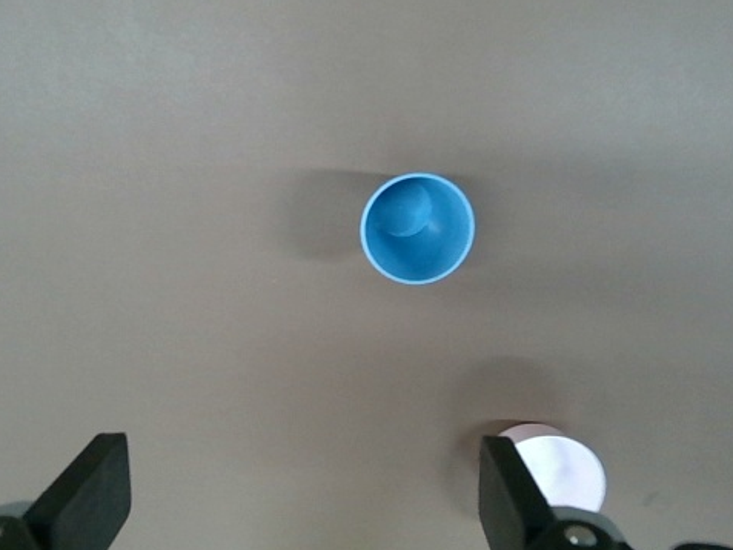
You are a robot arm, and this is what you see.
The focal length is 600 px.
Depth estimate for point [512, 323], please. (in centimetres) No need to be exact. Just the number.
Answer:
58
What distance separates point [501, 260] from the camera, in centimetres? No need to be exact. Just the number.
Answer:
56
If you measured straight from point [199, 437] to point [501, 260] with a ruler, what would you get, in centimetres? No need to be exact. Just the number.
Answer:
34
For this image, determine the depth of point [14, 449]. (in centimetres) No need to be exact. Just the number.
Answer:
57
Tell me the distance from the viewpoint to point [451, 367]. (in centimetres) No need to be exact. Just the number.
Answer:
59
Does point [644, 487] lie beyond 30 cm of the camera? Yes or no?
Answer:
yes
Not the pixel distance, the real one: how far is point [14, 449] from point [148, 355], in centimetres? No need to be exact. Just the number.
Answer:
17
